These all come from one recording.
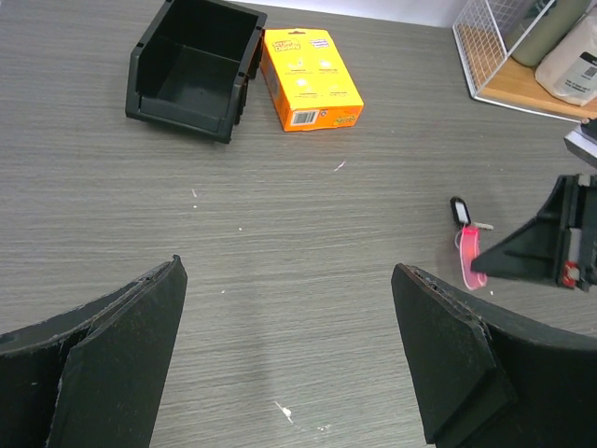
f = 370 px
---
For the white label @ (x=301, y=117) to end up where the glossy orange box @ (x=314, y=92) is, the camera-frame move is 0.015 meters right, 0.032 meters up and 0.002 meters forward.
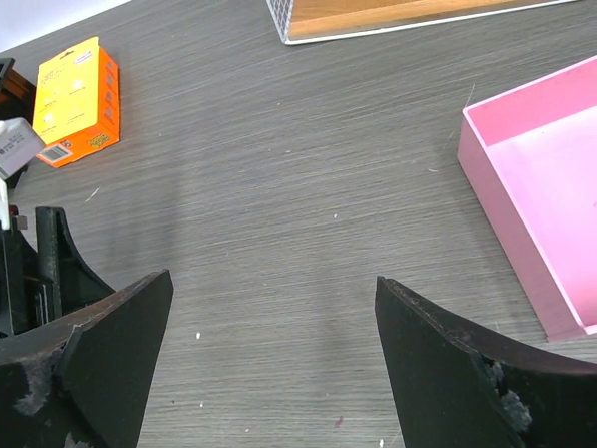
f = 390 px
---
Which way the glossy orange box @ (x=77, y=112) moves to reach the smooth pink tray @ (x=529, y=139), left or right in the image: right.
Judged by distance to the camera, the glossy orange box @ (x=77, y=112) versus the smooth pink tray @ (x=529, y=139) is farther.
